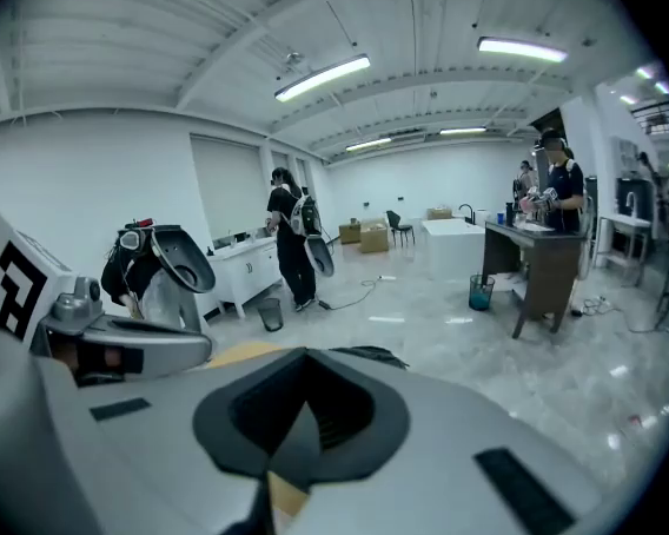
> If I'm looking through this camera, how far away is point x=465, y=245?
177.2 cm.
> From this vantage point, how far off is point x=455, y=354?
100.8 cm.
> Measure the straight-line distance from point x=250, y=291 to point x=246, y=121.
267.4 cm.
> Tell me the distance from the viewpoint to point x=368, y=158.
459.1 cm.
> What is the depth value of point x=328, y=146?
384.9 cm.
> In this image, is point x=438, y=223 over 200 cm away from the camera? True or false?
True.
